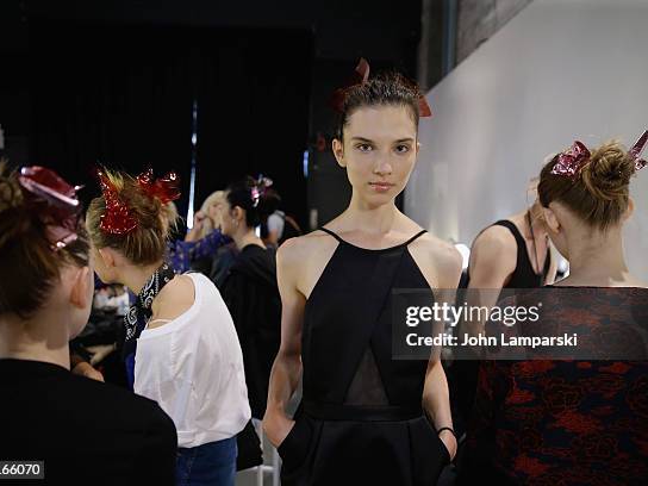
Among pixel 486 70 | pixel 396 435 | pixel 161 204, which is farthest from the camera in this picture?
pixel 486 70

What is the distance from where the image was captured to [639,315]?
4.29 feet

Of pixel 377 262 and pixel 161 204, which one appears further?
pixel 161 204

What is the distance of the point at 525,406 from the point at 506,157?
2.35m

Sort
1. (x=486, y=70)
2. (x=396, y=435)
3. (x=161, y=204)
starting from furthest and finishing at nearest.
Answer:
(x=486, y=70)
(x=161, y=204)
(x=396, y=435)

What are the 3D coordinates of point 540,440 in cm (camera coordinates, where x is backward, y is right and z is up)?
(-132, 43, -40)

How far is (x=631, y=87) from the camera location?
6.86ft

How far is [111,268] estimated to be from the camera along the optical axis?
1.64 meters

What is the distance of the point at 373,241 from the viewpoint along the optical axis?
1434mm

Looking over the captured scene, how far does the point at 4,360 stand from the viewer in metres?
0.90

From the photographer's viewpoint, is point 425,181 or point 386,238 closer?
point 386,238

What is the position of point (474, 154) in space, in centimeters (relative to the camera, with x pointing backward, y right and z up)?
(-396, 91, 54)

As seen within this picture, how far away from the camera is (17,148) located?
6.77m

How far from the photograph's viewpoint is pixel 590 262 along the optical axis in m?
1.31

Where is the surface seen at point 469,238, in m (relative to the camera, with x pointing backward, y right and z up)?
(-4.13, 0.92, 0.03)

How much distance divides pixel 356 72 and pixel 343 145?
18 cm

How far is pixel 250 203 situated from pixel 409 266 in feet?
4.83

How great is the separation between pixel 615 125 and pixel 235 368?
1.47m

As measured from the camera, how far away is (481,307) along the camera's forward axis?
1.61 meters

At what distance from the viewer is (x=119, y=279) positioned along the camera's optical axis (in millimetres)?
1661

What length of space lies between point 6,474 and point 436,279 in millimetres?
905

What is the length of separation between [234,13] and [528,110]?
4.78 meters
